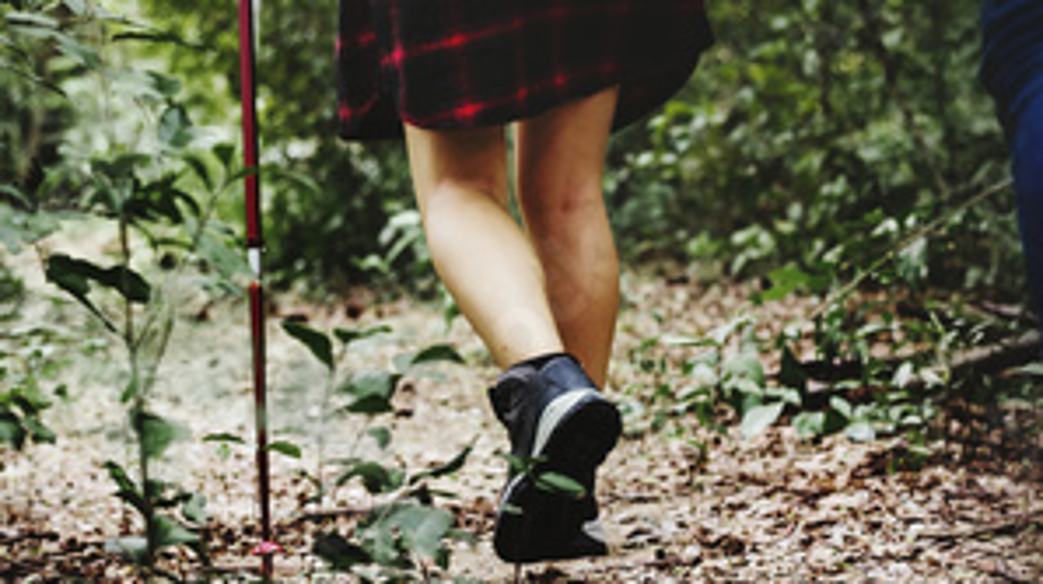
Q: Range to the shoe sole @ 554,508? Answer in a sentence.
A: Relative to the camera, the shoe sole @ 554,508 sits at a depth of 1.79 m.
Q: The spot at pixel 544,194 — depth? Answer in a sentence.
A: From the viewpoint of this photo, the spot at pixel 544,194 is 2.12 m away.
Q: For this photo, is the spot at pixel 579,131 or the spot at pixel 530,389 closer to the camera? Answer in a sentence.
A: Between the spot at pixel 579,131 and the spot at pixel 530,389, the one more in the foreground is the spot at pixel 530,389.
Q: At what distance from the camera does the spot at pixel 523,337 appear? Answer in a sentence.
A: The distance between the lens and the spot at pixel 523,337 is 1.86 m.
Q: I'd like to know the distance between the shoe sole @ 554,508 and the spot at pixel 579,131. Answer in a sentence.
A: The vector from the shoe sole @ 554,508 to the spot at pixel 579,131 has a length of 0.53 m.
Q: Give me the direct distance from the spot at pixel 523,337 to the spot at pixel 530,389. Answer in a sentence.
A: Measured point to point, the spot at pixel 523,337 and the spot at pixel 530,389 are 0.09 m apart.
